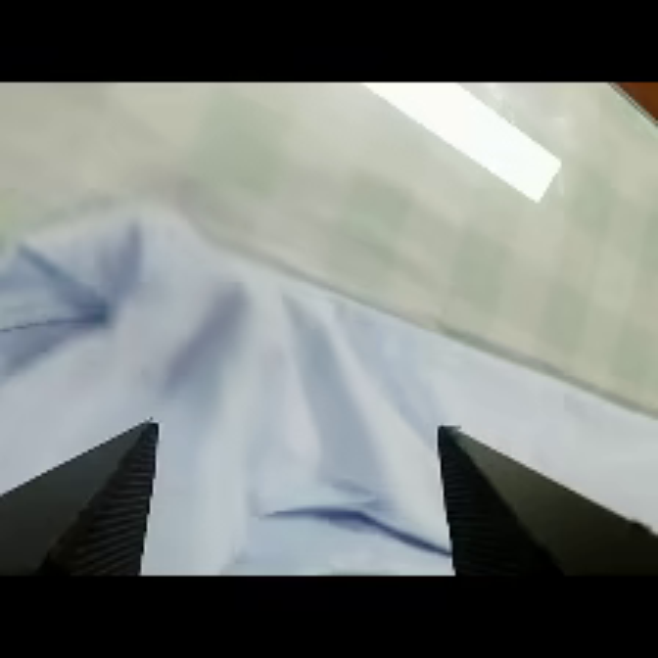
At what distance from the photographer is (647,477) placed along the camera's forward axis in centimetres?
49.0

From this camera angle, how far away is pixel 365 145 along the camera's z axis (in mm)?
339

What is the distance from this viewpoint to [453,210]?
14.69 inches

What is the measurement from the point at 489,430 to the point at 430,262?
0.339ft

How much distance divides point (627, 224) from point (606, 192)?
3.0cm

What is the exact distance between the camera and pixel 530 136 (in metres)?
0.40

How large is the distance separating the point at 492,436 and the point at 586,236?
140 mm

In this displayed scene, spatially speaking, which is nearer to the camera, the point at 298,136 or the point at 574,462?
the point at 298,136

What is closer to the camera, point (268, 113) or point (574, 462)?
point (268, 113)

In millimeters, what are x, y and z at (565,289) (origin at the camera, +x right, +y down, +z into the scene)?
(158, -31, 431)

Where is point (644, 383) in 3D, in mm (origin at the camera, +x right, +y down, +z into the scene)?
(232, 30, 485)

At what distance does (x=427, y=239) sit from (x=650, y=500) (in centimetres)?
27.5

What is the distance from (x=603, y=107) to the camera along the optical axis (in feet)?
1.42

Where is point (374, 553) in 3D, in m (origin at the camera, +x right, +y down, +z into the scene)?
(0.034, 0.107, 0.354)

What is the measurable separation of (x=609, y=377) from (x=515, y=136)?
17.6 cm

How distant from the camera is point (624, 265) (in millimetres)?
456

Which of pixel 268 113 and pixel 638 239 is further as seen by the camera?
pixel 638 239

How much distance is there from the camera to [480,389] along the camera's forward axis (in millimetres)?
399

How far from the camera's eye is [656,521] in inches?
19.60

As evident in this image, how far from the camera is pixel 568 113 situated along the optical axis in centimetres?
41.4
